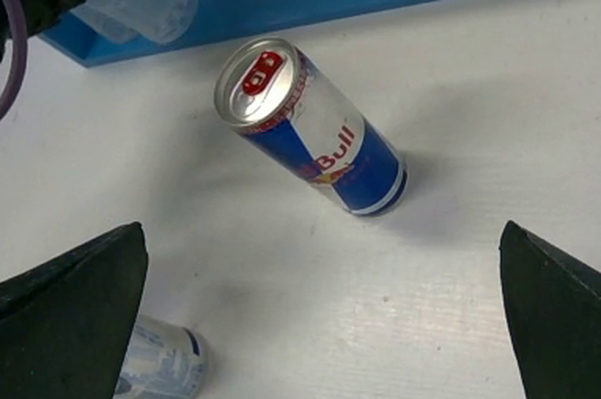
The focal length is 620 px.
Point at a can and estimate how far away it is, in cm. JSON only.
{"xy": [274, 98], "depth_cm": 29.9}
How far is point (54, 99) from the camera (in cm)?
64.8
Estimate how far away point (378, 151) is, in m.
0.363
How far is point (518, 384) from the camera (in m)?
0.316
